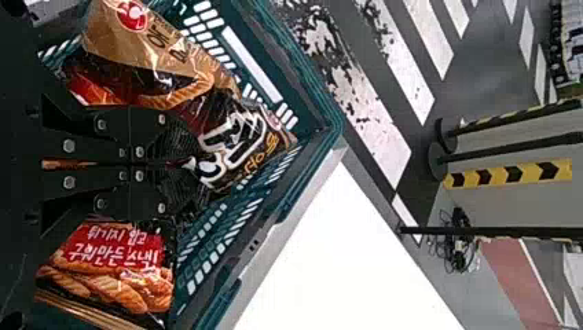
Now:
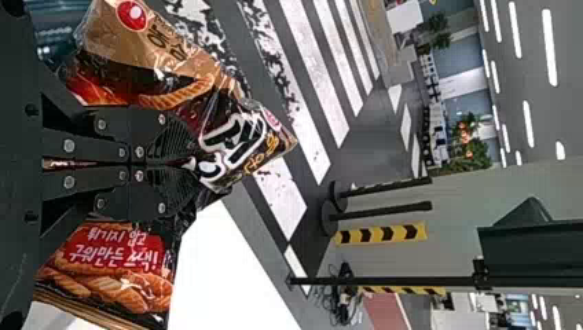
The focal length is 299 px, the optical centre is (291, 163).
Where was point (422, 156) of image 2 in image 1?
[550, 72]
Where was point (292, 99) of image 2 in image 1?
[384, 31]
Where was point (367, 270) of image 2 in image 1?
[488, 216]
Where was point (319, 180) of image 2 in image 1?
[423, 120]
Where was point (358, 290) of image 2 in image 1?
[475, 236]
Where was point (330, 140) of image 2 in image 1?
[432, 73]
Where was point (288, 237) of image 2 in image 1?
[394, 185]
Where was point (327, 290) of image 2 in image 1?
[441, 238]
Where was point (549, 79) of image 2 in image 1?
out of view
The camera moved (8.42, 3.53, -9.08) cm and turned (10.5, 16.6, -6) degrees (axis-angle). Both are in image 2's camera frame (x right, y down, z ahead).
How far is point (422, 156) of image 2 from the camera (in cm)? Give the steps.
Match in image 1: (550, 72)
Lens distortion: small
Without the rotation = (550, 72) rotated by (-10.5, -16.6, 6) degrees = (425, 158)
Disparity in x = 425 - 422 = 3 px, too small to triangulate
Depth by eye ≈ 844.2 cm
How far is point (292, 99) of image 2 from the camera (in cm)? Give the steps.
Match in image 1: (384, 31)
Lens distortion: small
Without the rotation = (384, 31) rotated by (-10.5, -16.6, 6) degrees = (301, 102)
Disparity in x = 301 - 292 = 9 px, too small to triangulate
Depth by eye ≈ 257.2 cm
